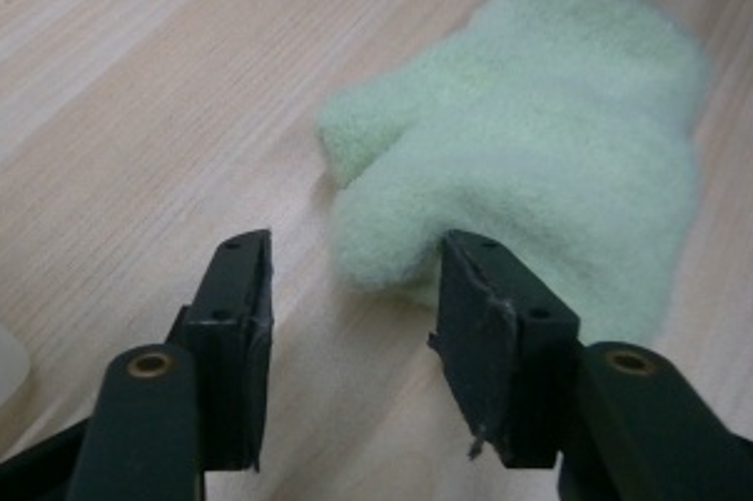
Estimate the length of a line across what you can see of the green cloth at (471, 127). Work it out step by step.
True size ≈ 7.4 cm
Endpoints: (335, 96), (697, 179)
Apparent size = sqrt((697 - 335)^2 + (179 - 96)^2) = 371 px
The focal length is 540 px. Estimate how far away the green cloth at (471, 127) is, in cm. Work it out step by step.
Depth = focal length * true size / apparent size = 540 * 7.4 / 371 = 10.8 cm
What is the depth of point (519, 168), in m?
0.096
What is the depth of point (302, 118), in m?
0.149
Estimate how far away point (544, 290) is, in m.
0.074
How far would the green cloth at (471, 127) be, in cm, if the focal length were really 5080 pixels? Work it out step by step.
Depth = focal length * true size / apparent size = 5080 * 7.4 / 371 = 101.3 cm
